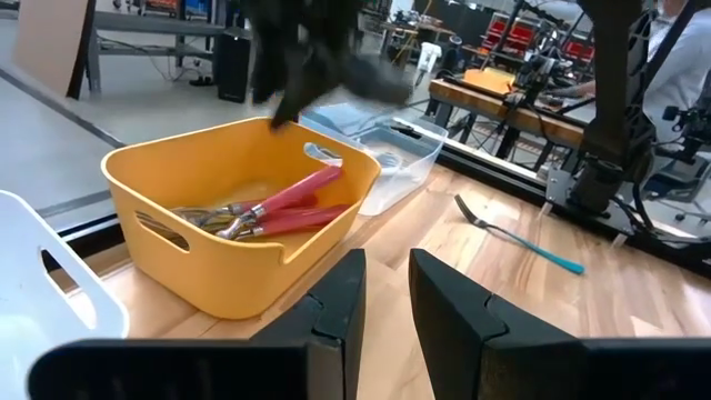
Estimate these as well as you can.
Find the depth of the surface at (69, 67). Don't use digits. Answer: Two hundred fifty centimetres.
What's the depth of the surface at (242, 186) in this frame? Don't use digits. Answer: Thirty-eight centimetres.
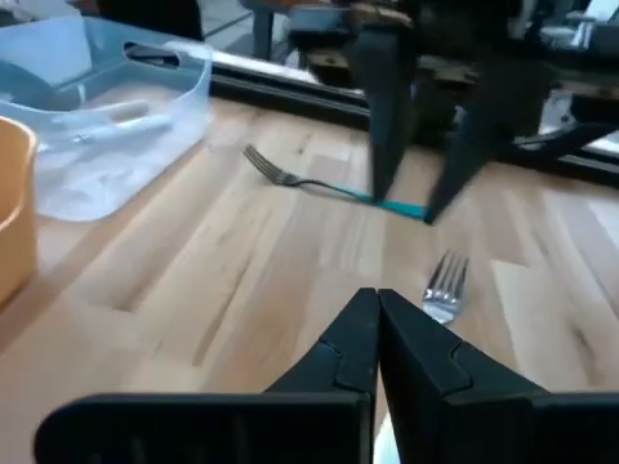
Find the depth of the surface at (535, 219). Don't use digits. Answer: Thirty-eight centimetres.
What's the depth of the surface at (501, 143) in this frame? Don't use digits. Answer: Twenty centimetres.
